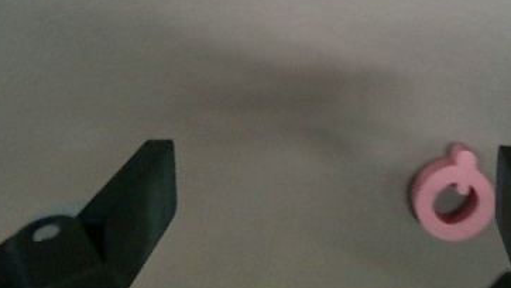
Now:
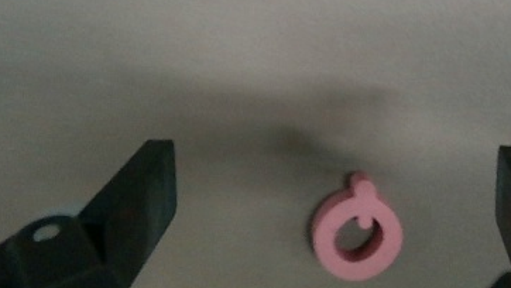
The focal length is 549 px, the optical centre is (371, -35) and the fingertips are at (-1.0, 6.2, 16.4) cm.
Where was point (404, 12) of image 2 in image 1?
out of view
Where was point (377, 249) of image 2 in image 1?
[471, 213]
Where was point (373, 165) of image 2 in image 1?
[470, 139]
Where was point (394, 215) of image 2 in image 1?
[489, 184]
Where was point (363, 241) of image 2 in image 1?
[458, 206]
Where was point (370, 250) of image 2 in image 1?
[464, 214]
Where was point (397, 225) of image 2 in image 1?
[491, 193]
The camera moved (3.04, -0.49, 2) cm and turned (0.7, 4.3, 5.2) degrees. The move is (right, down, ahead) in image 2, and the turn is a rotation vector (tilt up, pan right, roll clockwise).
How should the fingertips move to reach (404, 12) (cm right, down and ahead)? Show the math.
Same point in image 1: out of view, so can't triangulate
Depth by eye ≈ 19.9 cm
Right of the camera = (x - centre x) · depth / focal length = (404 - 371) · 19.9 / 549 = 1.2 cm
Down from the camera = (y - centre y) · depth / focal length = (12 - (-35)) · 19.9 / 549 = 1.7 cm
From the fingertips = (right, down, depth) - fingertips = (1.2, 1.7, 19.9) - (-1.0, 6.2, 16.4) = (2.2, -4.5, 3.5) cm
Would the fingertips close on that exact spot? no
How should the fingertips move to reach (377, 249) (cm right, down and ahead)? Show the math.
Same point in image 1: (471, 213)
Lens distortion: small
Without the rotation = (471, 213) rotated by (-0.7, -4.3, -5.2) degrees = (452, 210)
Shift in x = 452 - 377 = 75 px
Pixels from centre = 452 - 371 = 81 px
Depth = (focal length · move right - pixels from centre · move ahead) / shift = (549 · 3.04 - 81 · 2) / 75 = (1668.96 - 162) / 75 = 1506.96 / 75 = 20.1 cm
Right of the camera = (x - centre x) · depth / focal length = (377 - 371) · 20.1 / 549 = 0.2 cm
Down from the camera = (y - centre y) · depth / focal length = (249 - (-35)) · 20.1 / 549 = 10.4 cm
From the fingertips = (right, down, depth) - fingertips = (0.2, 10.4, 20.1) - (-1.0, 6.2, 16.4) = (1.2, 4.2, 3.7) cm
Would the fingertips close on that exact spot? no
